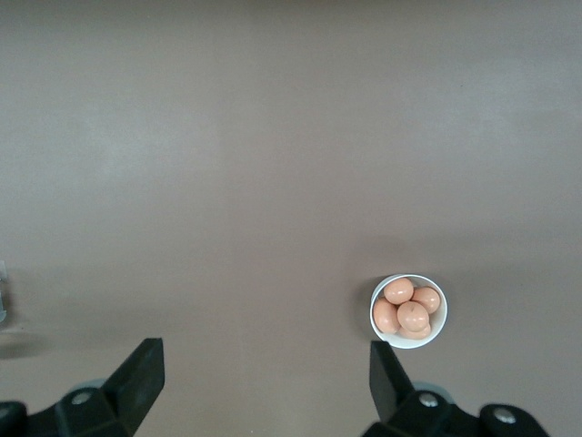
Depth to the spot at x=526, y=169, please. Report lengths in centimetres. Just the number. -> 55.2
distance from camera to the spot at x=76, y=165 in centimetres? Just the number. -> 55.4
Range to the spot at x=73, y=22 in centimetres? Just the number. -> 52.8
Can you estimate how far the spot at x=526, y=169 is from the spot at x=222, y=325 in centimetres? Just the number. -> 55.1
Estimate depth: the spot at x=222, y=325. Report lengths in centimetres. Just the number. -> 58.5
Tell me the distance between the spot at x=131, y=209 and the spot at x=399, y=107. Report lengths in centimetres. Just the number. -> 45.3
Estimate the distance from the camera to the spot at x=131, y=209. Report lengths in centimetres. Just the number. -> 56.2
